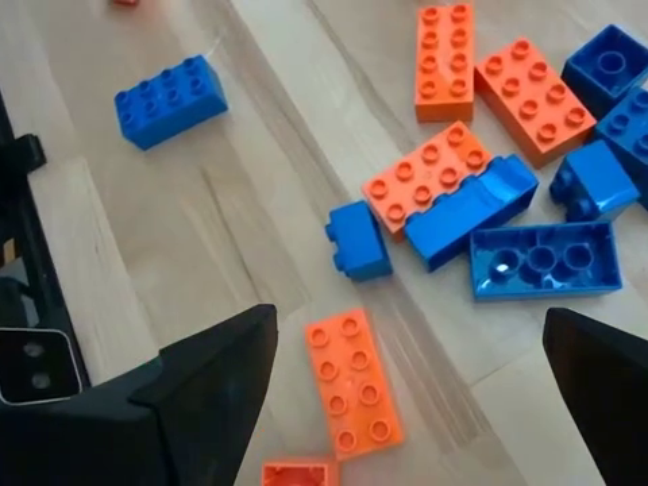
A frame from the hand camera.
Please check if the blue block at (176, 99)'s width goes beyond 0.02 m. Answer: yes
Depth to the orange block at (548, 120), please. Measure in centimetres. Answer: 21.9 cm
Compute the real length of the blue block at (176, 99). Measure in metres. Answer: 0.065 m
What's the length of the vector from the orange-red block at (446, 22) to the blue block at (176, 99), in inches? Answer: 6.5 in
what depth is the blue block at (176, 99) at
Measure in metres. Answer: 0.264 m
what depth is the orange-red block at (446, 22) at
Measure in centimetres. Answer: 24.6 cm
